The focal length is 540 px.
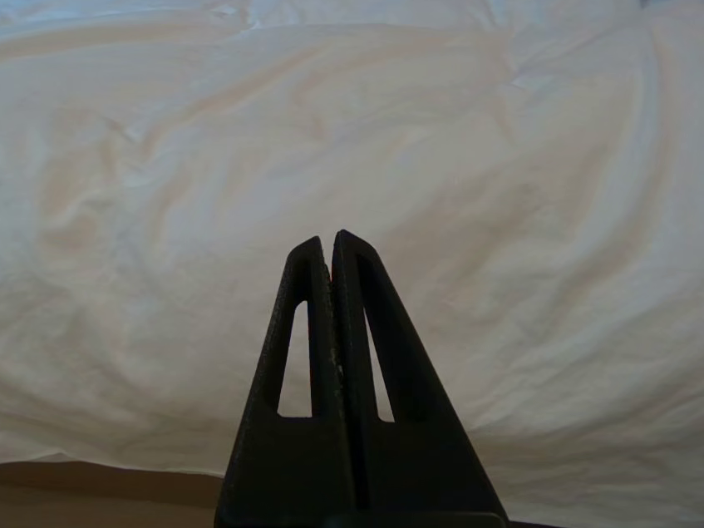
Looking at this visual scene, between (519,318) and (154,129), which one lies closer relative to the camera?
(519,318)

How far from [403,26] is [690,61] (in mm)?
296

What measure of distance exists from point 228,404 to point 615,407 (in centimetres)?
24.7

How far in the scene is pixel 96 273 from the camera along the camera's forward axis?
14.09 inches

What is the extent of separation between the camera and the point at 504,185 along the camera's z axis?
382mm

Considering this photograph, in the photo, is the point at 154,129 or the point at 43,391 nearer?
the point at 43,391

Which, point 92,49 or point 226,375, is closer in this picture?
point 226,375

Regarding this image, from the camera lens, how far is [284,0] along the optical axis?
28.89 inches

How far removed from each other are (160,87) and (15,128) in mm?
131

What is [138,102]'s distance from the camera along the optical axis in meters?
0.454

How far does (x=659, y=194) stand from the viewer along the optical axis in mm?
381

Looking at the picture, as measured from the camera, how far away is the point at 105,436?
0.390m

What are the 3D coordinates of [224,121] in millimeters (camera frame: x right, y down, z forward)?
(-103, -115, 432)

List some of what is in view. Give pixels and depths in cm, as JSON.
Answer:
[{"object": "overhanging duvet", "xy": [81, 178], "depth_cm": 38.2}]

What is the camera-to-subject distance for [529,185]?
38.2cm

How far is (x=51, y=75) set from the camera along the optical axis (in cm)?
47.9

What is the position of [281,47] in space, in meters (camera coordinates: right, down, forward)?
(-0.074, -0.223, 0.561)

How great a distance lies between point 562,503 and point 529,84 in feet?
1.084
